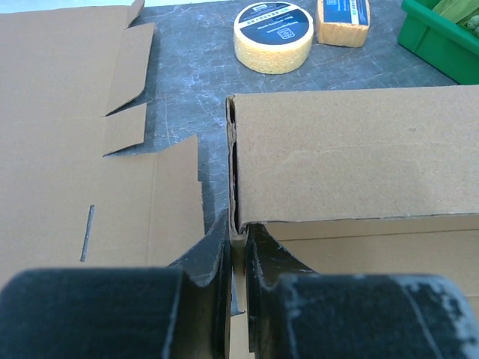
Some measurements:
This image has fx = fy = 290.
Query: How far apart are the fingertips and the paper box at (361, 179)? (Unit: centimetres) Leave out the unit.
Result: 7.0
